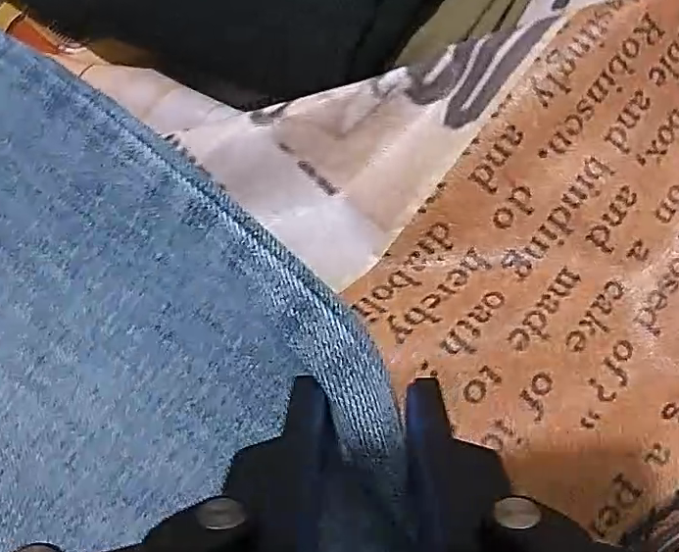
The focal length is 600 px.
Point (589, 168) lies at roughly 5.9 inches from the camera.
A straight line from point (37, 527) to point (101, 121) would be 4.1 inches long.
The distance of point (226, 296) from point (491, 95) is about 3.6 inches.
